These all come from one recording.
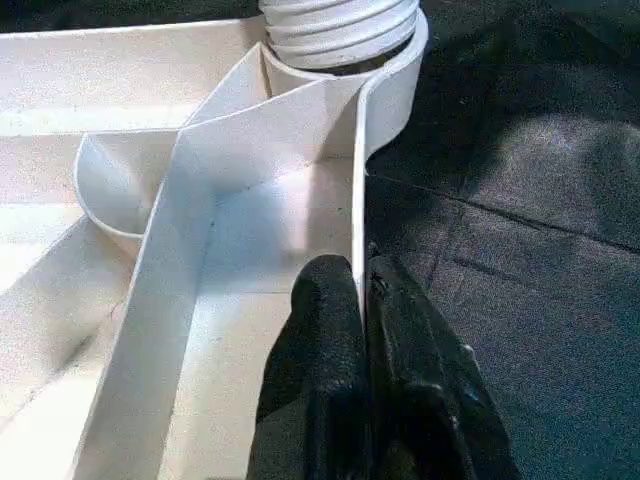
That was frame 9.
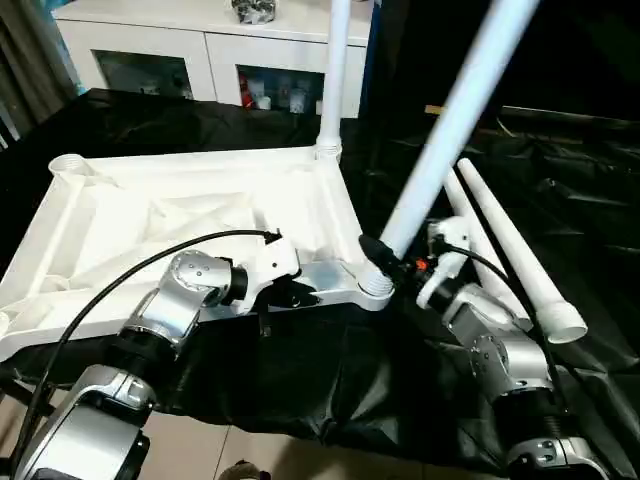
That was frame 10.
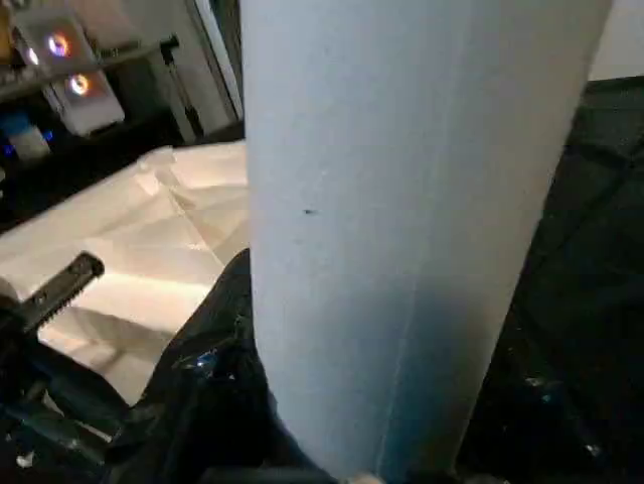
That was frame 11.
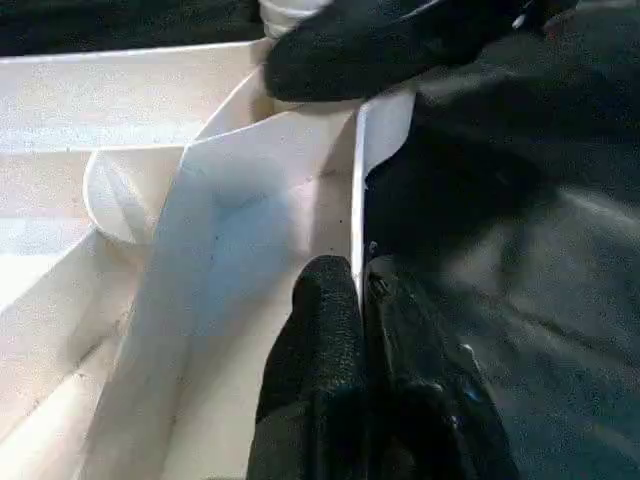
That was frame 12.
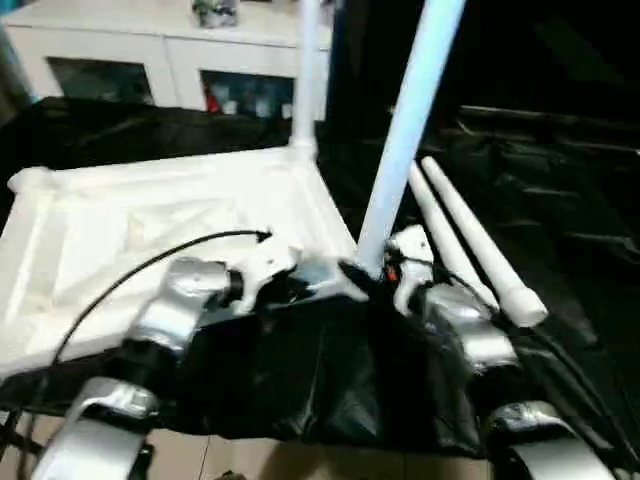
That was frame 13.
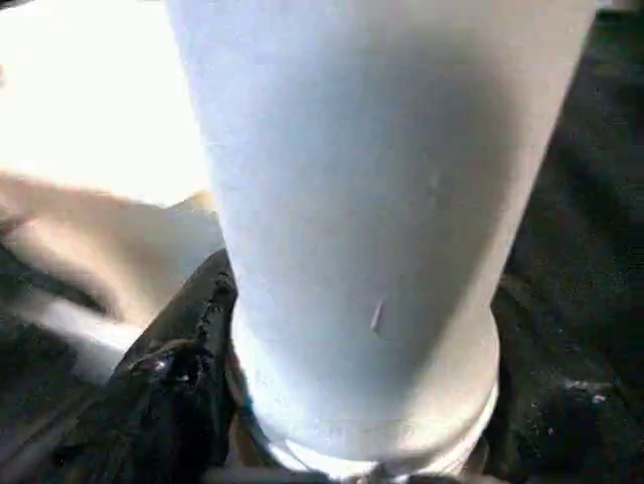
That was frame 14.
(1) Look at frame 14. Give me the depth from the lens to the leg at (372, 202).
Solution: From where the picture was taken, the leg at (372, 202) is about 46 mm away.
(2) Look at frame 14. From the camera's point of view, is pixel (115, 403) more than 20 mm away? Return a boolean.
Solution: true
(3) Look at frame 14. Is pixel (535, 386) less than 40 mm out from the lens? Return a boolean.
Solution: false
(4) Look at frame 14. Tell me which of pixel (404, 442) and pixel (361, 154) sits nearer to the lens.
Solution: Of pixel (404, 442) and pixel (361, 154), nearest the camera position is pixel (361, 154).
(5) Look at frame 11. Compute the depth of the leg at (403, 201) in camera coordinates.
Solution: The distance from the camera to the leg at (403, 201) is 46 mm.
